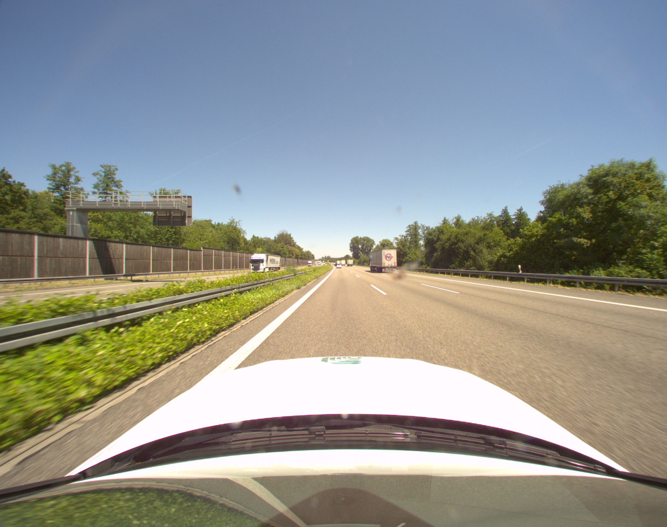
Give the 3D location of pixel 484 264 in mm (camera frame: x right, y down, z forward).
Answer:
(16633, 292, 28425)

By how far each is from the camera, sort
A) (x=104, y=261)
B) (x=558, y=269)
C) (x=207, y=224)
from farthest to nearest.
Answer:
(x=207, y=224) > (x=104, y=261) > (x=558, y=269)

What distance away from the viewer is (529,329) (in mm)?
5623

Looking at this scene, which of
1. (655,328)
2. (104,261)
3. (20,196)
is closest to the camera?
(655,328)

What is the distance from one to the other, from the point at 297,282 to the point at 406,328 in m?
11.7

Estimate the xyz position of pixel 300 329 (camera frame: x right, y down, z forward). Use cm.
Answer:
(-90, 159, 595)

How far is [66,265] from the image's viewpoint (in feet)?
73.0

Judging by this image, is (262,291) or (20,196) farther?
(20,196)

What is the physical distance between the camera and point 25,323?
11.2 feet

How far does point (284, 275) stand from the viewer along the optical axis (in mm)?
18308

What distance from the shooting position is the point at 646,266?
1299 centimetres

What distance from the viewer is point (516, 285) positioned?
16.0 metres

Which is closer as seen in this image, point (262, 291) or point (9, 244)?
point (262, 291)

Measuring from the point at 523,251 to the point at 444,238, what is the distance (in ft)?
50.2

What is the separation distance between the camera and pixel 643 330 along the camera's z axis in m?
5.44

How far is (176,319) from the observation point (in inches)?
222

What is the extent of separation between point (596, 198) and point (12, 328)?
1021 inches

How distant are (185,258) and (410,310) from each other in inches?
1613

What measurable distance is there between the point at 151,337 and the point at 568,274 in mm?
22420

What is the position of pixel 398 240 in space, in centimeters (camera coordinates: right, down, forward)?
(1660, -587, 6835)

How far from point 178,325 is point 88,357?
1.90 metres

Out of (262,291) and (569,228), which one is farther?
(569,228)

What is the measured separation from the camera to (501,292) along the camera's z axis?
12.5 metres
